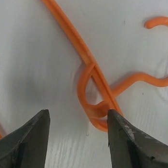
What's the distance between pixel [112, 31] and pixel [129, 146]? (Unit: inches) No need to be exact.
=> 4 inches
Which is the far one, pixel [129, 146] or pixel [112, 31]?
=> Pixel [112, 31]
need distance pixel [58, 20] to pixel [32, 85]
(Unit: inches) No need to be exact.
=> 2 inches
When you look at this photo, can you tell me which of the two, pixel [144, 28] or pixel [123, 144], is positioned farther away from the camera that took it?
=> Pixel [144, 28]
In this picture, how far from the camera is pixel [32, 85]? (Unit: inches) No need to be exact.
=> 6 inches
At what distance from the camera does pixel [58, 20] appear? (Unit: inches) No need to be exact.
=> 6 inches
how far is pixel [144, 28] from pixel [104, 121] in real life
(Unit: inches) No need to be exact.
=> 3 inches
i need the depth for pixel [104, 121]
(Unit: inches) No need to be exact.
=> 7 inches
